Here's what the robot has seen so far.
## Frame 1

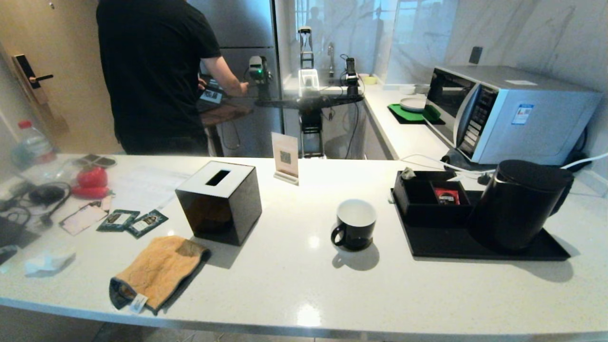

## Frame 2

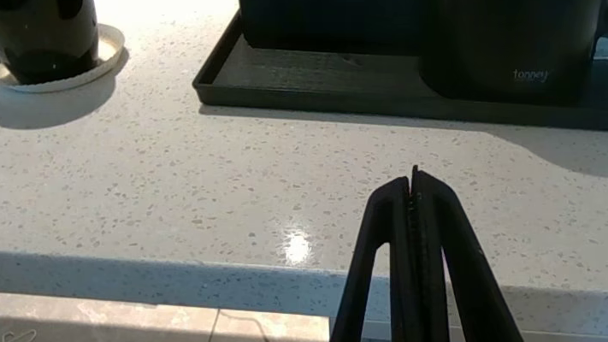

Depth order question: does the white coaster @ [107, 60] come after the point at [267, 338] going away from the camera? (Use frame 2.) Nope
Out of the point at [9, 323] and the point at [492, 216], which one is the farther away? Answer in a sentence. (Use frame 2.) The point at [9, 323] is the more distant one.
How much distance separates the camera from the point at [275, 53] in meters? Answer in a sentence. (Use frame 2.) That's 0.479 metres.
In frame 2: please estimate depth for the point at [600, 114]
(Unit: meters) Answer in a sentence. It's 0.370 metres away.
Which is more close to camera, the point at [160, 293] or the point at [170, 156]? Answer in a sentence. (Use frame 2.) The point at [160, 293] is closer to the camera.
